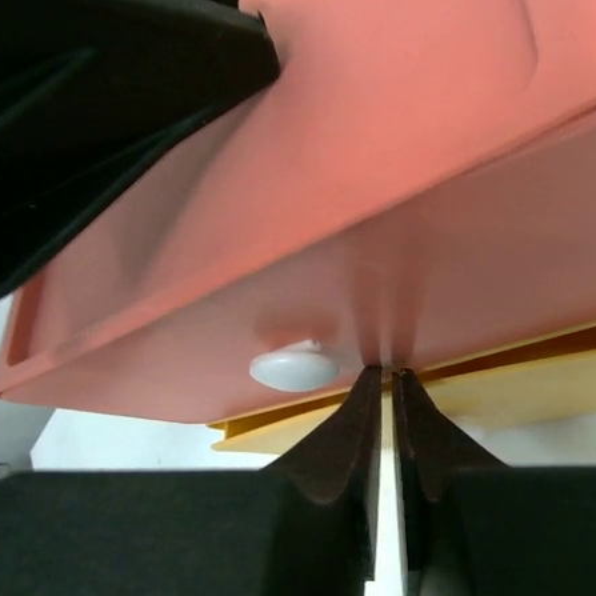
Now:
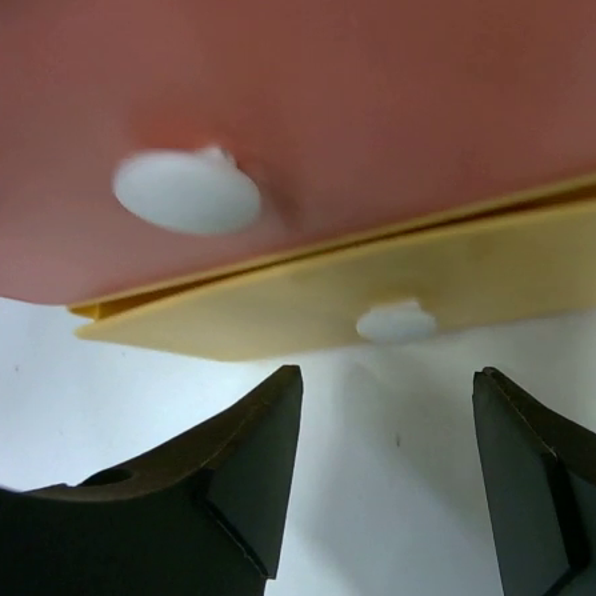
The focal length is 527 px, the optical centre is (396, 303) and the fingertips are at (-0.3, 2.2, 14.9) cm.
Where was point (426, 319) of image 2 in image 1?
[476, 427]
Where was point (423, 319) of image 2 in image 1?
[474, 427]
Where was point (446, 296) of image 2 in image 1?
[481, 413]
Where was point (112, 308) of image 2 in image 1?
[240, 428]
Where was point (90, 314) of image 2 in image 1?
[220, 428]
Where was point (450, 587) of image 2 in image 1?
out of view
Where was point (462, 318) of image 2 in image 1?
[497, 424]
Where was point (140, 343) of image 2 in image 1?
[261, 450]
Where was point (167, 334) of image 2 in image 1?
[279, 443]
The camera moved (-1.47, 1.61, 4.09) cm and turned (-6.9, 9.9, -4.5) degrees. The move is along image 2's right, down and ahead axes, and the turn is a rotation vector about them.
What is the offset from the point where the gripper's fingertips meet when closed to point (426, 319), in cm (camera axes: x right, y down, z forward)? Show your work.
Same point in image 1: (476, 427)
Lens distortion: small
Without the rotation = (476, 427) rotated by (6.9, -9.9, 4.5) degrees = (376, 363)
Parallax in x = 376 − 426 = -50 px
Pixels from centre = 376 − 396 = -20 px
Depth = (focal length × move right − pixels from centre × move ahead) / parallax = (527 × (-1.47) − (-20) × 4.09) / (-50) = (-774.69 − (-81.8)) / (-50) = -692.89 / (-50) = 13.9 cm
Right of the camera = (x − centre x) × depth / focal length = (426 − 396) × 13.9 / 527 = 0.8 cm
Down from the camera = (y − centre y) × depth / focal length = (319 − 303) × 13.9 / 527 = 0.4 cm
Offset = (right, down, depth) − fingertips = (0.8, 0.4, 13.9) − (-0.3, 2.2, 14.9) = (1.1, -1.8, -1.0) cm
Would closing now pinch that exact spot? no
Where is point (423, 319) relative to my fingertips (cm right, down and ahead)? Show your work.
Same point in image 1: (474, 427)
Lens distortion: small
Without the rotation = (474, 427) rotated by (6.9, -9.9, 4.5) degrees = (375, 363)
Parallax in x = 375 − 423 = -48 px
Pixels from centre = 375 − 396 = -21 px
Depth = (focal length × move right − pixels from centre × move ahead) / parallax = (527 × (-1.47) − (-21) × 4.09) / (-48) = (-774.69 − (-85.89)) / (-48) = -688.8 / (-48) = 14.3 cm
Right of the camera = (x − centre x) × depth / focal length = (423 − 396) × 14.3 / 527 = 0.7 cm
Down from the camera = (y − centre y) × depth / focal length = (319 − 303) × 14.3 / 527 = 0.4 cm
Offset = (right, down, depth) − fingertips = (0.7, 0.4, 14.3) − (-0.3, 2.2, 14.9) = (1.0, -1.8, -0.6) cm
Would closing now pinch that exact spot? maybe
